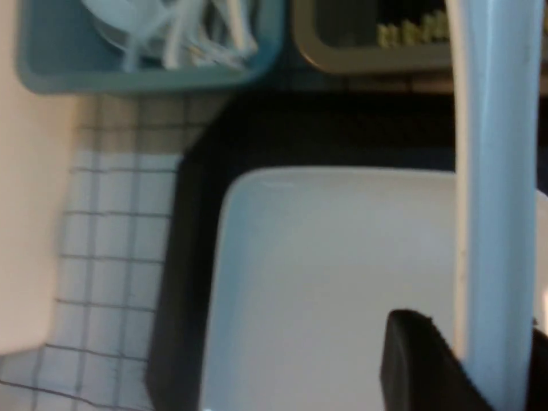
[INFO] the spot at pixel (x=147, y=113) rearward offset from the white spoon at (x=493, y=170): 409 mm
[INFO] the spot at pixel (x=141, y=394) rearward offset from the spot at pixel (x=500, y=119): 355 mm
[INFO] the spot at pixel (x=349, y=369) rearward offset from the spot at pixel (x=475, y=43): 290 mm
[INFO] the spot at pixel (x=106, y=307) rearward offset from the spot at pixel (x=11, y=23): 82 mm
[INFO] distance the spot at pixel (x=475, y=43) to the white spoon at (x=493, y=170): 21 mm
